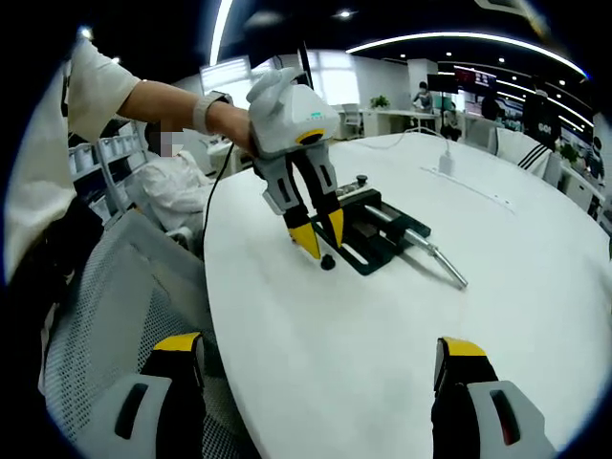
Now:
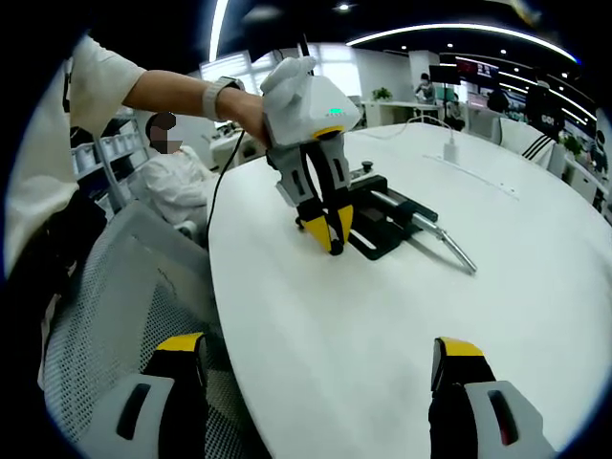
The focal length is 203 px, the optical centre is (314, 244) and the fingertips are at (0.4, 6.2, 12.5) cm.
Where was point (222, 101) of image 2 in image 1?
[211, 115]
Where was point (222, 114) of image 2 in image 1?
[211, 126]
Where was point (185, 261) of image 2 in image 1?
[181, 271]
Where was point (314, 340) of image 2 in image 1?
[306, 350]
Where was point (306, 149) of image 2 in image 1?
[292, 157]
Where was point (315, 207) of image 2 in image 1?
[301, 215]
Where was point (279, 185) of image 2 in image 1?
[266, 194]
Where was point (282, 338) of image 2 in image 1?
[274, 346]
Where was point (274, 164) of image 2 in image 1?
[261, 174]
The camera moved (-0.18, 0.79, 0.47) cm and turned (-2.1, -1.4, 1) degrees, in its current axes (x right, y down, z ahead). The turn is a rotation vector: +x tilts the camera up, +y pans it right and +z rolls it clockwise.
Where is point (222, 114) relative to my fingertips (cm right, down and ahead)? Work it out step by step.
Match in image 1: (211, 126)
Lens distortion: too large to triangulate
Depth by eye ≈ 19.3 cm
Right of the camera ≈ -11.4 cm
Down from the camera ≈ -16.1 cm
From the fingertips = (right, down, depth) − fingertips = (-11.4, -16.1, 19.3) − (0.4, 6.2, 12.5) = (-11.8, -22.3, 6.8) cm
Would closing now pinch that exact spot? no
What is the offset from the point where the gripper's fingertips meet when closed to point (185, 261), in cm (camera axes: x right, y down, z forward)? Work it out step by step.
Match in image 1: (181, 271)
Lens distortion: too large to triangulate
Depth by eye ≈ 26.7 cm
Right of the camera ≈ -19.9 cm
Down from the camera ≈ 2.6 cm
From the fingertips = (right, down, depth) − fingertips = (-19.9, 2.6, 26.7) − (0.4, 6.2, 12.5) = (-20.3, -3.6, 14.2) cm
Would closing now pinch that exact spot? no
